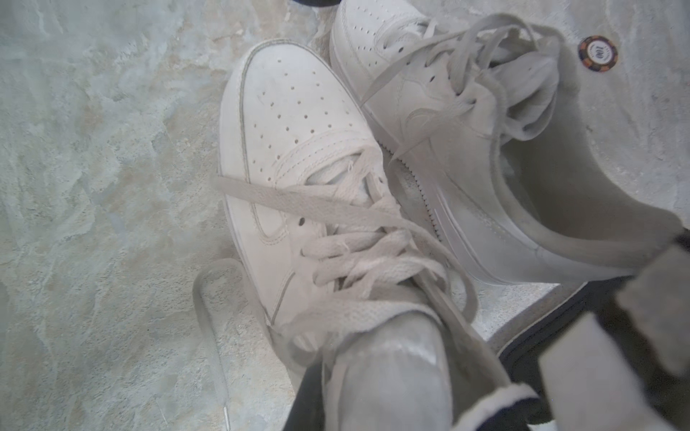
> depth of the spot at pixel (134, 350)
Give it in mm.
around 201 mm
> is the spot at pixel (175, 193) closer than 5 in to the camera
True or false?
false
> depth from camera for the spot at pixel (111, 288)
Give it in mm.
around 208 mm
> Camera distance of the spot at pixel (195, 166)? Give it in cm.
around 22.7 cm
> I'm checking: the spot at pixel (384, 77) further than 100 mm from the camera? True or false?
true
